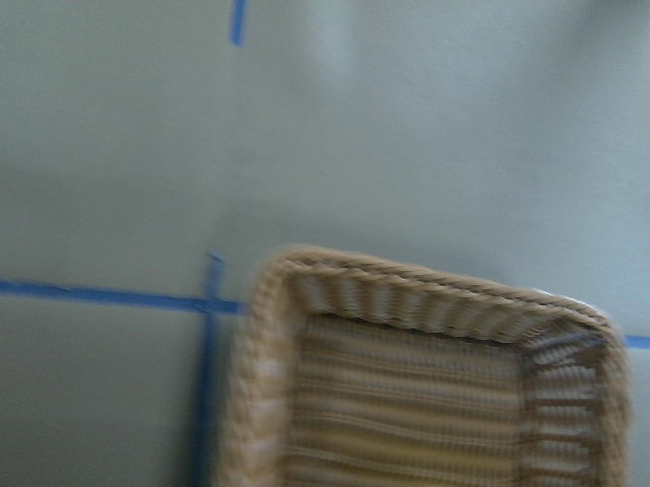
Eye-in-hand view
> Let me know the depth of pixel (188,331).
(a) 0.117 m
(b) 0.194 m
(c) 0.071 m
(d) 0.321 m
d
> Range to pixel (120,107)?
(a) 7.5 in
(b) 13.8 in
b
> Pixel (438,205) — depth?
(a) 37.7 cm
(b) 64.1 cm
a
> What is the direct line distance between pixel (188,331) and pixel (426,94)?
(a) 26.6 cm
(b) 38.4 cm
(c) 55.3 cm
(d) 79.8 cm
a
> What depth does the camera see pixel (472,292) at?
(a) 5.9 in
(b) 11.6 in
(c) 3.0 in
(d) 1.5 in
b
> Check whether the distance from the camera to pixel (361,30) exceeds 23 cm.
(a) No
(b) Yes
b
